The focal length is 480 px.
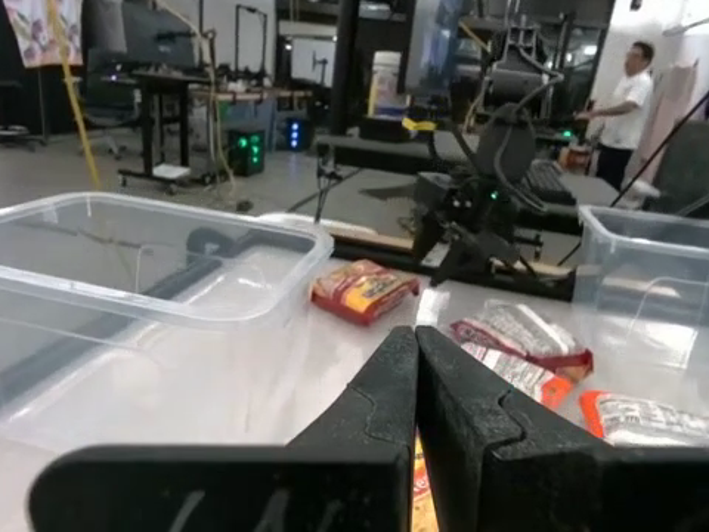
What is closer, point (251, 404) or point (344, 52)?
point (251, 404)

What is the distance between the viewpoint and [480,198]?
1.847 feet

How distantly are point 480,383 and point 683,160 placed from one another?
3.408m

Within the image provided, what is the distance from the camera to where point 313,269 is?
0.352 meters

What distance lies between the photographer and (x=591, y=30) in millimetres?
4641

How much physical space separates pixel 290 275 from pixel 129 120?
5.684 meters

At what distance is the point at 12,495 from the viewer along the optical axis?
1.039 ft

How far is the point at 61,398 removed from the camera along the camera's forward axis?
33.5 cm

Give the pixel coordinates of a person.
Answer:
(625, 98)

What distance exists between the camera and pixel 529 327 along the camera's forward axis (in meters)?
0.517

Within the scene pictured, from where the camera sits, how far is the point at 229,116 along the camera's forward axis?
524.2 cm

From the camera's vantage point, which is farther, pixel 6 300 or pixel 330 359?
pixel 330 359

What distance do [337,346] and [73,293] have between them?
306mm

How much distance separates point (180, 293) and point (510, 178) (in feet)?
1.183

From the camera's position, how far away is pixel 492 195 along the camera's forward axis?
0.562 meters

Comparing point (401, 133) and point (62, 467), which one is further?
point (401, 133)

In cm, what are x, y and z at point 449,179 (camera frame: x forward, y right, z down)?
(57.6, 11.6, -10.4)

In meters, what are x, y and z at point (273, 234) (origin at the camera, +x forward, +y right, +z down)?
(0.424, -0.070, -0.028)
